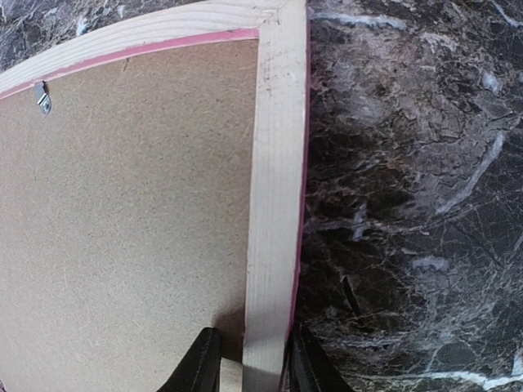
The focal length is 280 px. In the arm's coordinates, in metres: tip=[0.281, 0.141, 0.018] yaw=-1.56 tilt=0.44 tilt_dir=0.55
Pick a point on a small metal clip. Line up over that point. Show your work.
Small metal clip: pixel (41, 90)
Where the gripper would land: (255, 338)
Error right in the image: about -0.119 m
Error up in the image: about 0.108 m
Image right, in the arm's axes = (cos(yaw), sin(yaw)) = (cos(-1.56), sin(-1.56)) = (0.011, -1.000)
Image up, in the arm's axes = (-sin(yaw), cos(yaw)) = (1.000, 0.011)
Move = error right * image right + error up * image up = -0.119 * (0.011, -1.000) + 0.108 * (1.000, 0.011) = (0.107, 0.120) m
Goal = tip + move = (0.281, 0.141) + (0.107, 0.120) = (0.388, 0.261) m
Distance to move = sqrt(0.107^2 + 0.120^2) = 0.161 m
Lined up before moving (within 0.02 m)? 0.161 >= 0.02, so no
